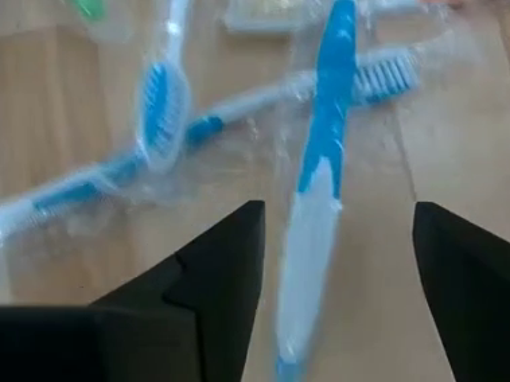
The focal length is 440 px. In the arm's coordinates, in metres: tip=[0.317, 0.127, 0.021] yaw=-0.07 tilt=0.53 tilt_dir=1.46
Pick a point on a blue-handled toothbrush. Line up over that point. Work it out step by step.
Blue-handled toothbrush: at (319, 156)
Where the gripper would land: (332, 217)
Gap right in the picture ~ -0.004 m
Gap up in the picture ~ 0.017 m
Picture right, in the arm's axes = (cos(yaw), sin(yaw)) = (cos(-0.07), sin(-0.07)) = (0.998, -0.070)
Picture up, in the arm's axes = (-sin(yaw), cos(yaw)) = (0.070, 0.998)
Move = gap right * picture right + gap up * picture up = -0.004 * (0.998, -0.070) + 0.017 * (0.070, 0.998) = (-0.003, 0.017) m
Target = tip + move = (0.317, 0.127) + (-0.003, 0.017) = (0.314, 0.144) m
Length of the move = sqrt((-0.003)**2 + 0.017**2) = 0.017 m
Lined up already (within 0.02 m)? 0.017 < 0.02, so yes
